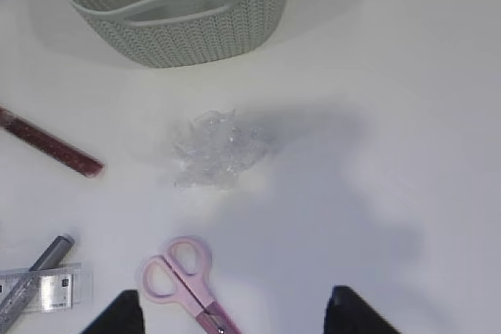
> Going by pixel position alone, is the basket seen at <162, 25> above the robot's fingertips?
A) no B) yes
B
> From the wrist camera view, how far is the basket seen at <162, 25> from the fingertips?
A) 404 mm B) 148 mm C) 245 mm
C
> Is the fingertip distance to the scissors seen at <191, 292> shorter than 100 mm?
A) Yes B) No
B
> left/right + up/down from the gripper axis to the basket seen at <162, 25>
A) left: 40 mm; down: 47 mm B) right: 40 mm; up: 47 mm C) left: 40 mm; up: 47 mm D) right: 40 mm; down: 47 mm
C
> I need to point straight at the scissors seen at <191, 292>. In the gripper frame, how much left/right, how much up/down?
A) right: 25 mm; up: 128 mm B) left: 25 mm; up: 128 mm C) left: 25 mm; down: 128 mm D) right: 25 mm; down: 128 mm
C
